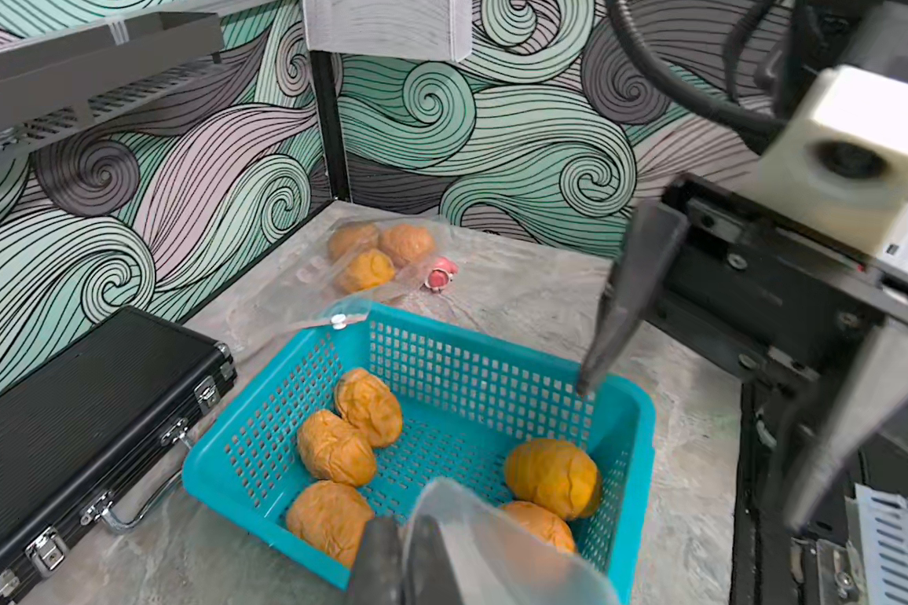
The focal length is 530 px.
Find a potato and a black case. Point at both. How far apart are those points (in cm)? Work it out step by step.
Potato: pixel (335, 446), depth ≈ 52.5 cm
Black case: pixel (5, 489), depth ≈ 50.5 cm
Offset across the image ≈ 31.5 cm
Depth offset = 52.5 - 50.5 = 2.0 cm
Straight-line distance = √(offset across the image² + depth offset²) = √(31.5² + 2.0²) = 31.6 cm
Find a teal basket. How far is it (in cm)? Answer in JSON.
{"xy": [486, 394], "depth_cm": 55.8}
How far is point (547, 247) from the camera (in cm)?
86.4
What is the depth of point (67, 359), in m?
0.65
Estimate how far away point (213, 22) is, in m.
0.61
